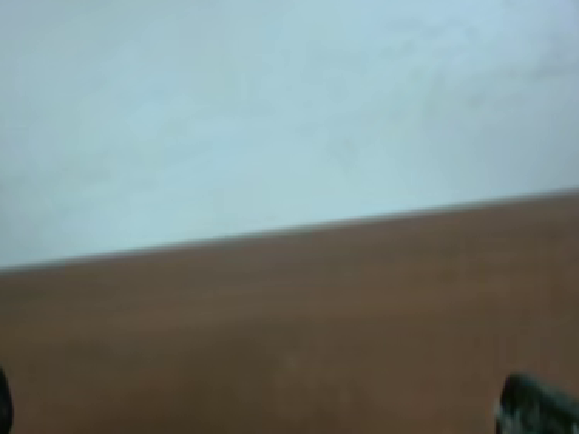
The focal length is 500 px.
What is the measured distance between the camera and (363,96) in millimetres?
506

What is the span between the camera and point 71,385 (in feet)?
1.559

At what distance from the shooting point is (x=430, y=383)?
0.385 m

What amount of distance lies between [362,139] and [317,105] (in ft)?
0.196

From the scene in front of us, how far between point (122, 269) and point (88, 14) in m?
0.302

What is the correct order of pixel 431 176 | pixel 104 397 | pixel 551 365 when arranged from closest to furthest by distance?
pixel 551 365 → pixel 104 397 → pixel 431 176

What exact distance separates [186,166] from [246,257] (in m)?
0.127

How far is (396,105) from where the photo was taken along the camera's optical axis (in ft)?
1.663

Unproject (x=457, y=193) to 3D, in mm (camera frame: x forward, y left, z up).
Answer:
(555, -181, 25)

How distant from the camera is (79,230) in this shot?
0.653m

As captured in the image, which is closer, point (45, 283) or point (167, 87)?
point (167, 87)

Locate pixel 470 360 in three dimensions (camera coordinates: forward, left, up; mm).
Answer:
(394, -139, -111)

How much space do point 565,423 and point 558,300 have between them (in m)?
0.388

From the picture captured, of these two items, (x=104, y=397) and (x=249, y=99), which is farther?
(x=249, y=99)

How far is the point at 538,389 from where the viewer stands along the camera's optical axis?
0.087 metres

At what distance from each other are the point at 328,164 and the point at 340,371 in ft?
0.757

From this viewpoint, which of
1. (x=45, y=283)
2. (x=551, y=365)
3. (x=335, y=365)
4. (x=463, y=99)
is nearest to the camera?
(x=551, y=365)

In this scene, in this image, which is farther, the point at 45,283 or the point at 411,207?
the point at 45,283

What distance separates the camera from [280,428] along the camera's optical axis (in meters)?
0.383

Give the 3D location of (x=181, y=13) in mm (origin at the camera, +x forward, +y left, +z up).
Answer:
(479, 105, 198)

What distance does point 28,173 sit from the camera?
611 millimetres

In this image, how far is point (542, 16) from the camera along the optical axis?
0.447 metres

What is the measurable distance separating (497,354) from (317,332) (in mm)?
149
